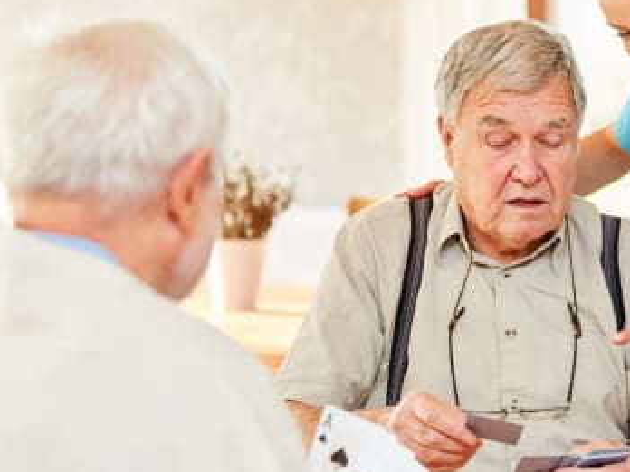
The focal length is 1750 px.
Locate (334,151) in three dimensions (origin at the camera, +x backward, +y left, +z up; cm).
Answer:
(-570, -6, 28)

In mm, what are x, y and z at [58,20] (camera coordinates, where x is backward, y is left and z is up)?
(-1566, 225, 190)

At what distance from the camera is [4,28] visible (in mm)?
6032

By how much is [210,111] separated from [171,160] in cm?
6

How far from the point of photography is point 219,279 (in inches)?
186

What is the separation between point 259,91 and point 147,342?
4357mm

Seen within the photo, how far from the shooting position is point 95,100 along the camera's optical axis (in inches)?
58.5

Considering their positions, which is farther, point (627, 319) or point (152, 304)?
point (627, 319)

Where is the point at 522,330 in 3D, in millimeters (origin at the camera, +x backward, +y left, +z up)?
(-2573, -305, -139)

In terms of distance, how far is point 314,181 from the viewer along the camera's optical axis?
18.8 ft

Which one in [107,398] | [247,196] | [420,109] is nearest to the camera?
[107,398]

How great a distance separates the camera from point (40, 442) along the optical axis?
1.38 m

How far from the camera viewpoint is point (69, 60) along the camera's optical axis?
1.49 metres

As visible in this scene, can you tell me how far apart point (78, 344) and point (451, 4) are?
160 inches

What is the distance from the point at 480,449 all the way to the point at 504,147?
44cm

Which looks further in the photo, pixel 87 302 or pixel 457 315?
pixel 457 315

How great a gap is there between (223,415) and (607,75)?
395 centimetres

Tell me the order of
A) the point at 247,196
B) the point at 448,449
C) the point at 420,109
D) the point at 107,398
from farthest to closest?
the point at 420,109 → the point at 247,196 → the point at 448,449 → the point at 107,398

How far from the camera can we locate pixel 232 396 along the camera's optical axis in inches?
56.0

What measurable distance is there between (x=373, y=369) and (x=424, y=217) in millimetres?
254

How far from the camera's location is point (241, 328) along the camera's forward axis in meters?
4.46

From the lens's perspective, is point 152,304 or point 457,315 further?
point 457,315

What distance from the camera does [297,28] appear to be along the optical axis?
5.69 meters
